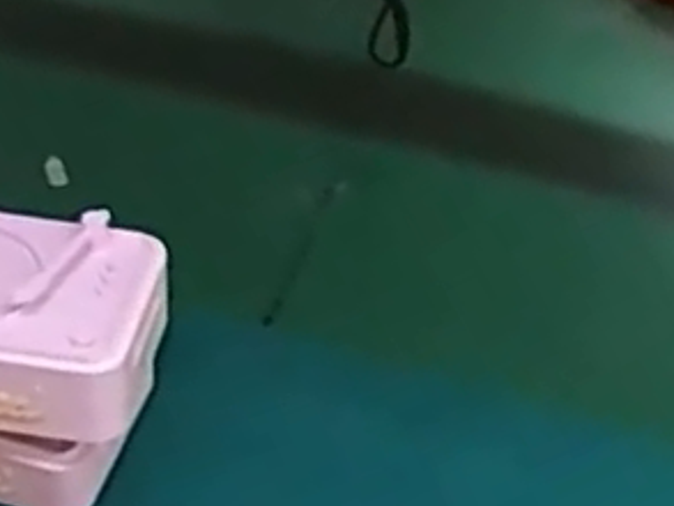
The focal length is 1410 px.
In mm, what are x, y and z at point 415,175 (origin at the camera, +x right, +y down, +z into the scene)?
(43, -42, 767)

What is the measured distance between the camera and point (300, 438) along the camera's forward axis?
64.6 centimetres

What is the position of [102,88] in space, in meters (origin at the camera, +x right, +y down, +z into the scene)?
(-0.134, -0.094, 0.806)

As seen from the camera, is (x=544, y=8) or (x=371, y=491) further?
(x=544, y=8)

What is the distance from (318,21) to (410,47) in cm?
6.3

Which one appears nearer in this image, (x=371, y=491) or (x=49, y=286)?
(x=49, y=286)

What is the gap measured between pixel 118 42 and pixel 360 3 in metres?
0.142

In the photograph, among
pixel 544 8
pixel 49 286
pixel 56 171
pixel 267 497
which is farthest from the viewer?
pixel 544 8

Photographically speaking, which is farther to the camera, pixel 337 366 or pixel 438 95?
pixel 438 95

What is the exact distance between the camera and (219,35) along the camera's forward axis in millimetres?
830

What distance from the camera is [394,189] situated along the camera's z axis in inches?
30.09

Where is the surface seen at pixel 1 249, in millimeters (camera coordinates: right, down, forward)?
(-140, -1, 586)

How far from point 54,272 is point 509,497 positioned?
233 millimetres

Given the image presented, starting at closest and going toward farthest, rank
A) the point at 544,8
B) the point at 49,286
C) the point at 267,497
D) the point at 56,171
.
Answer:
the point at 49,286, the point at 267,497, the point at 56,171, the point at 544,8

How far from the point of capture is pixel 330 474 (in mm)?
639

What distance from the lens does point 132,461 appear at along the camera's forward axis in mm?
625

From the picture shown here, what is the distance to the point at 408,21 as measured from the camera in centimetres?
78.5

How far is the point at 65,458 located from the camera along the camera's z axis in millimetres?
576

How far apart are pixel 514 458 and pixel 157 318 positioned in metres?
0.183

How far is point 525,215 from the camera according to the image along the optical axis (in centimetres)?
74.1

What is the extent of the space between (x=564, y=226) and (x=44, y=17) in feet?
1.058

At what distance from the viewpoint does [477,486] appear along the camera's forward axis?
64.7 cm

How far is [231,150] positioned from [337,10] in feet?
0.361
